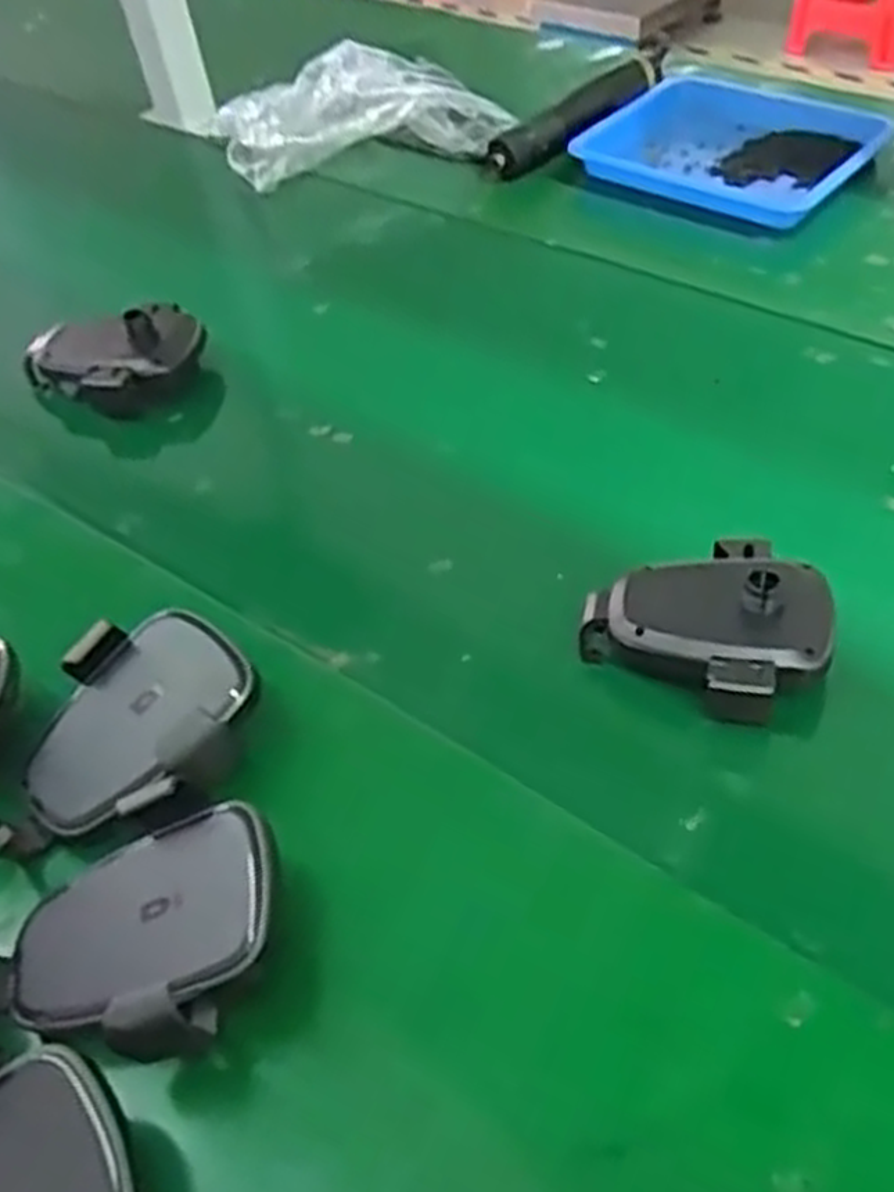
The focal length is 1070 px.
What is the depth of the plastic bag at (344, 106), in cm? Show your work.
Edge pixels: (228, 162), (517, 117)
Physical size ≈ 26.2 cm
Size in the image = sqrt((517 - 228)^2 + (162 - 117)^2) = 292 px
Depth = focal length * physical size / size in the image = 1070 * 26.2 / 292 = 96.0 cm
